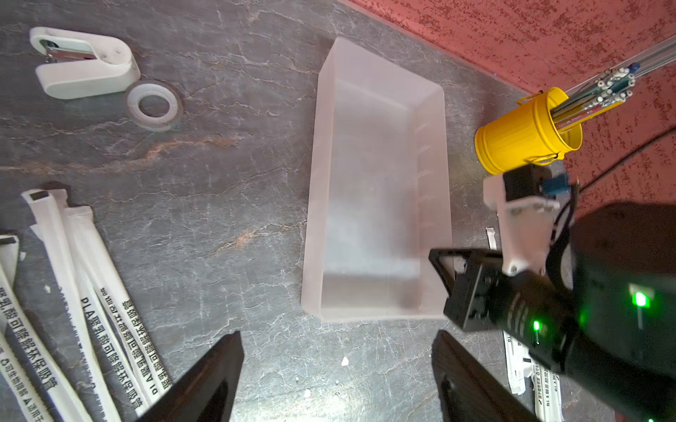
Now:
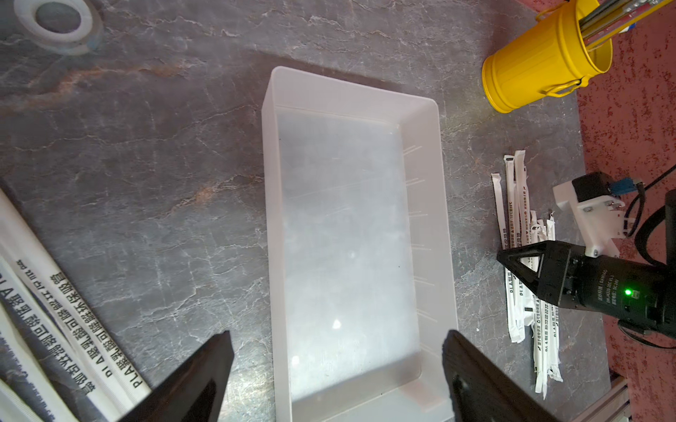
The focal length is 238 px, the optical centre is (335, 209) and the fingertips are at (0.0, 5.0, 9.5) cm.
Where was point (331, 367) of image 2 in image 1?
[339, 402]
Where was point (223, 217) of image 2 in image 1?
[255, 259]
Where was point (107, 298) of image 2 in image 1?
[159, 324]
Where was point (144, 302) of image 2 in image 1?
[188, 329]
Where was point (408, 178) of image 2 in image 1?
[421, 221]
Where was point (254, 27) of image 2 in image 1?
[290, 108]
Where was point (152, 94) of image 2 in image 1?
[211, 159]
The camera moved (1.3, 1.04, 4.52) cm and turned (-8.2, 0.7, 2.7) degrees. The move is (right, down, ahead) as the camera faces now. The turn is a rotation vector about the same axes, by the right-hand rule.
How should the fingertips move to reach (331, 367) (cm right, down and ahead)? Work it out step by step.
Match in image 1: (339, 402)
Lens distortion: small, but non-square pixels can throw off triangulation
Depth ~ 22.8 cm
Right of the camera ~ -0.4 cm
Down from the camera ~ 14.3 cm
From the fingertips = (right, down, depth) - fingertips = (-0.4, 14.3, 22.8) - (0.0, 5.0, 9.5) = (-0.4, 9.3, 13.3) cm
Between the fingers? no
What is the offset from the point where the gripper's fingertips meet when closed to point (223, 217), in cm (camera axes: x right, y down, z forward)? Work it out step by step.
Match in image 1: (255, 259)
Lens distortion: small
With the camera's turn undone = (255, 259) rotated by (8.2, -0.7, -2.7) degrees = (255, 228)
Shift in x = 255 - 223 = 32 px
Pixels from centre = 255 - 335 = -80 px
Depth = (focal length * move right - pixels from centre * move ahead) / shift = (238 * 1.3 - (-80) * 4.52) / 32 = (309.4 - (-361.6)) / 32 = 671 / 32 = 21.0 cm
Right of the camera = (x - centre x) * depth / focal length = (223 - 335) * 21.0 / 238 = -9.9 cm
Down from the camera = (y - centre y) * depth / focal length = (217 - 209) * 21.0 / 238 = 0.7 cm
From the fingertips = (right, down, depth) - fingertips = (-9.9, 0.7, 21.0) - (0.0, 5.0, 9.5) = (-9.9, -4.3, 11.5) cm
Between the fingers? no
